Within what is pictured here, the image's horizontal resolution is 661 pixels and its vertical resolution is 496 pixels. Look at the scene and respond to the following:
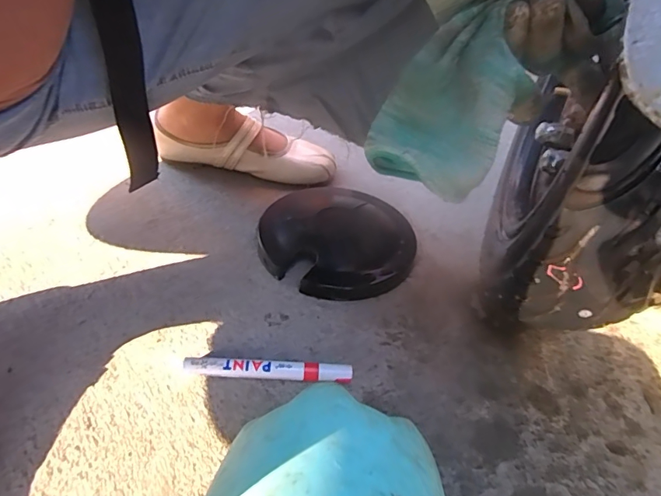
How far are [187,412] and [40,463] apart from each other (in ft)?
0.339

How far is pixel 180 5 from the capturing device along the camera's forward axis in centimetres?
32.1

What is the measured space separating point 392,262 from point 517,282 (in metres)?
0.200

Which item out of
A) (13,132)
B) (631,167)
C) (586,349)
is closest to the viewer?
(631,167)

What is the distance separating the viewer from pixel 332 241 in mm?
491

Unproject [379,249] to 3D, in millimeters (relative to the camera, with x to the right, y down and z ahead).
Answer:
(54, 1, 498)

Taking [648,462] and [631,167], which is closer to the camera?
[631,167]

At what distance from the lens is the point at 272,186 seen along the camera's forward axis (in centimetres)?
61.2

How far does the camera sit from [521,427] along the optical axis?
0.373 meters

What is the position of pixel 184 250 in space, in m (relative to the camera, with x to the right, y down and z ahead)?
(-0.164, 0.003, 0.506)

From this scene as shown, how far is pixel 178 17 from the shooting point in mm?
326

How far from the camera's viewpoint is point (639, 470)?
35.3cm

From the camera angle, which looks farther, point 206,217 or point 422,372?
point 206,217

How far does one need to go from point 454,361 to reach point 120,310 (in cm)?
32.2

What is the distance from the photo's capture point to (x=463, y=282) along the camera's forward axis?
0.495m

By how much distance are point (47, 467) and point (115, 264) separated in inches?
8.45

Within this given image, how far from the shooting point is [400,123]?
0.854 ft

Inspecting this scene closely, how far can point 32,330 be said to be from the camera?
40.7 cm

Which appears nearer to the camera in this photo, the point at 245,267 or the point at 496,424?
the point at 496,424

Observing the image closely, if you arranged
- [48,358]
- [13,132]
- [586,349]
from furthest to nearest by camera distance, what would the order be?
[586,349] > [48,358] > [13,132]

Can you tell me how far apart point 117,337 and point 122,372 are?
4.1cm

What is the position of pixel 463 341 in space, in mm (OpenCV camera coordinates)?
(130, 91, 437)

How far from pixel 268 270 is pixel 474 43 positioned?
317 mm
